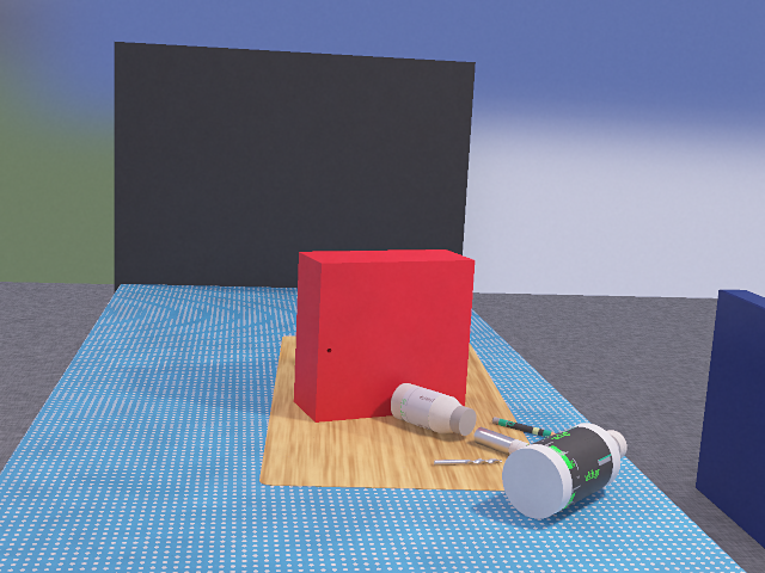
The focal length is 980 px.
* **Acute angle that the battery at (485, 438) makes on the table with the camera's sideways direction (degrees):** 46
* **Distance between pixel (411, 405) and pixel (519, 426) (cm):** 12
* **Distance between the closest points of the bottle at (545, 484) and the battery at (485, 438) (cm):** 5
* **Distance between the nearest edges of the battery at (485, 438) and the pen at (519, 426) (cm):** 6
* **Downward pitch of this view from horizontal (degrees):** 11
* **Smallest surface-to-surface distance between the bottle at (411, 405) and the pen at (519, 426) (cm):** 5
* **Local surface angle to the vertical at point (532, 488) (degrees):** 0
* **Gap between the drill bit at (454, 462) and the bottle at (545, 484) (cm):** 6
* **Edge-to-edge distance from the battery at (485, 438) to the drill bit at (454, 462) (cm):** 2
